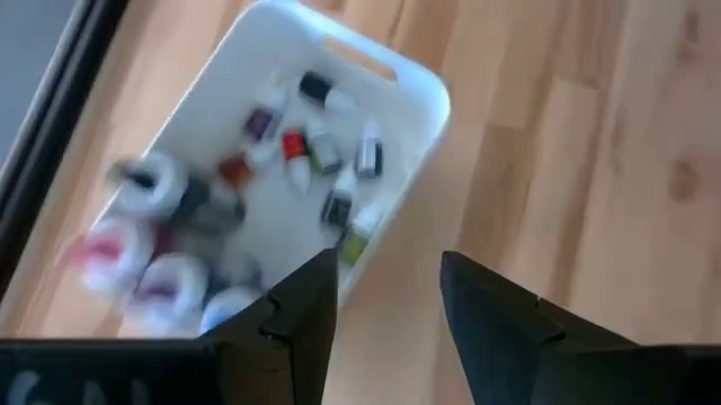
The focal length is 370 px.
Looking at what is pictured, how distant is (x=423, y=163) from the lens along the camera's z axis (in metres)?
0.219

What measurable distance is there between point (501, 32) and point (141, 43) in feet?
0.973

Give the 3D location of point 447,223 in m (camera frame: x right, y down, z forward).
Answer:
(0.062, 0.013, 0.267)

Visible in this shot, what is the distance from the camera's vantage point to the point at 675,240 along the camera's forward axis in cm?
25.7

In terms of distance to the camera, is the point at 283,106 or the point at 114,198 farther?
the point at 283,106

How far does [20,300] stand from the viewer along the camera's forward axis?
0.886 ft

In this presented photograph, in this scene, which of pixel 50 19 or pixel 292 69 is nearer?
pixel 292 69

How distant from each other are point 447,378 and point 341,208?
13.9 centimetres

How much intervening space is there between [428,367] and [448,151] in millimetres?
156

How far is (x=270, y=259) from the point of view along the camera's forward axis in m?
0.266

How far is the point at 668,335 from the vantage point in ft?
0.812

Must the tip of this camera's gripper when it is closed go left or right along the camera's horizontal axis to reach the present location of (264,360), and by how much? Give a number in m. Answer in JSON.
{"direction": "left", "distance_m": 0.022}

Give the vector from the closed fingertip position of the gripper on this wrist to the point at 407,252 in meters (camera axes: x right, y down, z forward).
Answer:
(0.022, 0.015, 0.156)

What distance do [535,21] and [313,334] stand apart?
315 millimetres

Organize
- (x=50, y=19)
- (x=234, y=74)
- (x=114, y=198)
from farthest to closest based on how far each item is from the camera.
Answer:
1. (x=50, y=19)
2. (x=234, y=74)
3. (x=114, y=198)

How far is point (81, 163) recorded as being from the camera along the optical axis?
0.939 ft

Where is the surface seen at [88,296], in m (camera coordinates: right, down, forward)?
(-0.205, 0.067, 0.269)

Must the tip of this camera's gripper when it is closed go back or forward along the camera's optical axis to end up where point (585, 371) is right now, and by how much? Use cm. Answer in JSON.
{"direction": "back", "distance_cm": 5.9}

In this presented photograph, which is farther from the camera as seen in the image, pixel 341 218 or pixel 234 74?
pixel 341 218

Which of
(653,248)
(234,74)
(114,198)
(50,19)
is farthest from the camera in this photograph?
(50,19)

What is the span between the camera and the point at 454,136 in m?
0.278

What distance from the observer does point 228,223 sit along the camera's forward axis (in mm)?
246

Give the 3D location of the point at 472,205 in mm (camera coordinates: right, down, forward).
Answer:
(81, -1, 269)

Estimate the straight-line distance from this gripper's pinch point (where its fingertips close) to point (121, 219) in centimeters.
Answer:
15.1

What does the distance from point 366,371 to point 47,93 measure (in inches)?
12.54

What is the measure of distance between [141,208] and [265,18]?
13.1cm

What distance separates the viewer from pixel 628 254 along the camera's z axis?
25.7 centimetres
